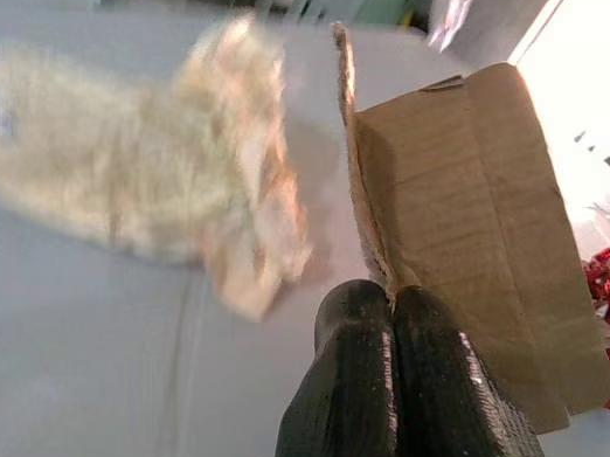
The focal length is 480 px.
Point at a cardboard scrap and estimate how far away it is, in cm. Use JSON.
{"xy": [461, 214], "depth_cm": 12.6}
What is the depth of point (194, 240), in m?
0.16
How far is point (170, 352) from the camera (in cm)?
14.1
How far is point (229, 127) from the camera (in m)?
0.17
